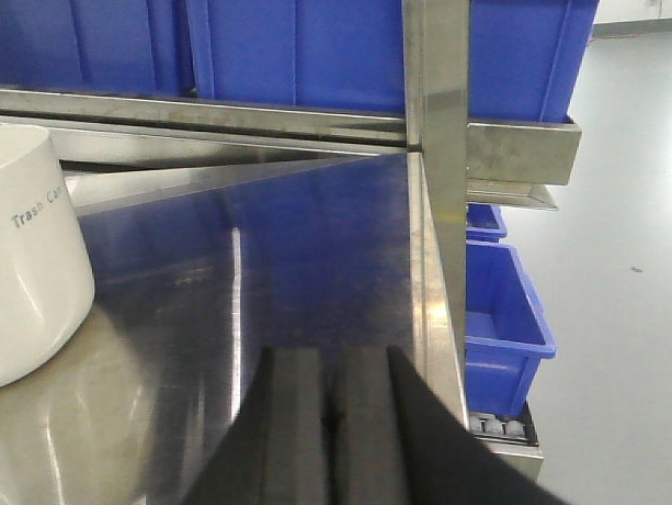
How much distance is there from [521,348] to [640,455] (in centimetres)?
50.4

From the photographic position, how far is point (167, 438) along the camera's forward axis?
0.248m

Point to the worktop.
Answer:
[264,245]

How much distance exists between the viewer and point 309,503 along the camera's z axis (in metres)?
0.074

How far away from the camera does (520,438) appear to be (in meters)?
1.012

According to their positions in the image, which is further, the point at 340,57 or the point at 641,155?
the point at 641,155

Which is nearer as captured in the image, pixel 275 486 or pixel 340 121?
pixel 275 486

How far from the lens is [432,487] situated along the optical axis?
0.071 m

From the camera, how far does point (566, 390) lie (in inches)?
54.22

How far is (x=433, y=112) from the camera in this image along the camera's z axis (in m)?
0.532

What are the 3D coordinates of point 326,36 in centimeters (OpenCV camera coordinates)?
(-1.1, -23.2, 57.9)

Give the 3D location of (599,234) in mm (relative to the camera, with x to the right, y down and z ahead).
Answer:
(995, -69, 2076)

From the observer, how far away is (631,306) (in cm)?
167.2

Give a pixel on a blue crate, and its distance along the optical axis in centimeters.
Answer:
[505,311], 118.8 centimeters

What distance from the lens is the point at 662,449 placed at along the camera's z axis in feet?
4.013

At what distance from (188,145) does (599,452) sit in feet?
3.658

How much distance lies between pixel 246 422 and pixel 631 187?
2.659 m

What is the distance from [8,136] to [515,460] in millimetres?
981

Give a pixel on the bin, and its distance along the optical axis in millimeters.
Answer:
[22, 266], 287 millimeters

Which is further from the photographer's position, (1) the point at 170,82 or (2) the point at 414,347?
(1) the point at 170,82
